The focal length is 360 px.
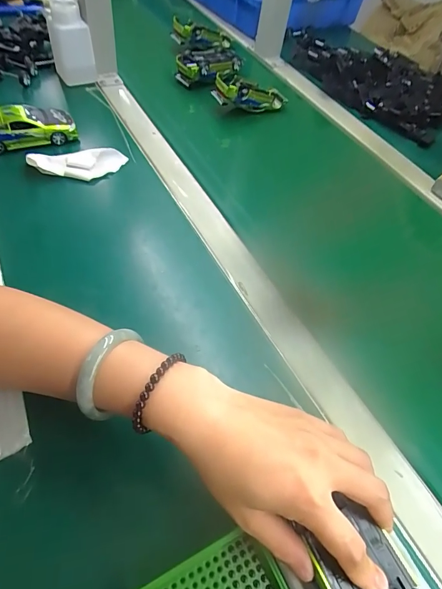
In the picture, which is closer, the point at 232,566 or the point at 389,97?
the point at 232,566

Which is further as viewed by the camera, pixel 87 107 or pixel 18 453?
pixel 87 107

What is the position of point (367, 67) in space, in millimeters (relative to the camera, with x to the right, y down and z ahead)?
(281, -436, 694)

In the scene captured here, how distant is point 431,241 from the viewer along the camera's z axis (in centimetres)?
56.5

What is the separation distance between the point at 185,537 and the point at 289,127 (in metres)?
0.62

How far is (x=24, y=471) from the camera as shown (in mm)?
272

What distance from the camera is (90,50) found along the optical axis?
0.54 m

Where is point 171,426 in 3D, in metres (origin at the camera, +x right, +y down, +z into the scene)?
(-0.029, 0.079, 0.217)

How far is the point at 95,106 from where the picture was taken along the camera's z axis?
1.867 feet

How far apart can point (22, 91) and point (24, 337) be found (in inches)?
20.55

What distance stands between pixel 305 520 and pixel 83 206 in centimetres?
41.3

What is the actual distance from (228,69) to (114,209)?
1.238 ft

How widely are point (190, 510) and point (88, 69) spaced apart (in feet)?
2.07

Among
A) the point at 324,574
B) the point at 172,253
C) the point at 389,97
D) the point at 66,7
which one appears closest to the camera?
the point at 324,574

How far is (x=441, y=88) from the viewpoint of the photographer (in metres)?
0.68

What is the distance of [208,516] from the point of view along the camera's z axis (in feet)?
0.90

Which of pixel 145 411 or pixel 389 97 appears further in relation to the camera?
pixel 389 97

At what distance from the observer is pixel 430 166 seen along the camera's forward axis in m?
0.62

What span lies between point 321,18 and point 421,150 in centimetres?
44.9

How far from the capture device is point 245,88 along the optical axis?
582 mm

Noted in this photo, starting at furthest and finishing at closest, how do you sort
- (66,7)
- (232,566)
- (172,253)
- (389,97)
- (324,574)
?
(389,97) → (66,7) → (172,253) → (232,566) → (324,574)

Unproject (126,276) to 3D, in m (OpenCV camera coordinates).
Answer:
(-0.107, -0.021, 0.410)

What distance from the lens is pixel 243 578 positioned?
23.8 cm
